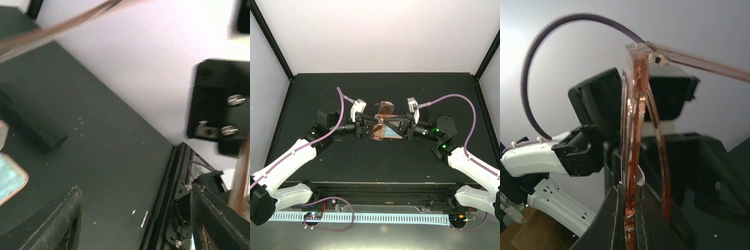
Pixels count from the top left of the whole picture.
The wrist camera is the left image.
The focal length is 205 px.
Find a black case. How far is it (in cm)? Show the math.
Position in the image: (27, 118)
Endpoints: (15, 129), (37, 104)
Span in the image = sqrt((37 - 15)^2 + (129 - 104)^2) = 33 px
Actual span ≈ 6.2 cm
Distance from the camera = focal length * actual span / span in the image = 205 * 6.2 / 33 = 38.5 cm
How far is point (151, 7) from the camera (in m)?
0.623
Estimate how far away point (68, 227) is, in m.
0.079
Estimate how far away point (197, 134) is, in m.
0.169
